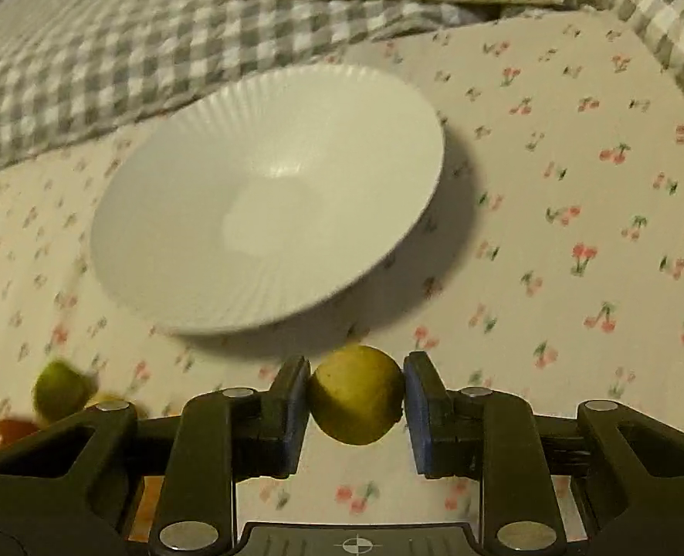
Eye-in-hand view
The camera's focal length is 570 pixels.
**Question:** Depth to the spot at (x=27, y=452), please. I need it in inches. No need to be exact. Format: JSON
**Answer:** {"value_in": 3}

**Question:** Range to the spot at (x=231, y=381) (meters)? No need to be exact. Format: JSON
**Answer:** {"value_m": 0.28}

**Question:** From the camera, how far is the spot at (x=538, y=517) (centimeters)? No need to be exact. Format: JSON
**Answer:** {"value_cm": 6}

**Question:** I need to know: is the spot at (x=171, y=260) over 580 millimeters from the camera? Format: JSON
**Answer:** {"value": false}

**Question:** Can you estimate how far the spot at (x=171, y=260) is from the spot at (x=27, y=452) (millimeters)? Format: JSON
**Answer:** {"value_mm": 257}

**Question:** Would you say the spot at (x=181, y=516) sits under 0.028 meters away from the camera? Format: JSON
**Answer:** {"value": false}

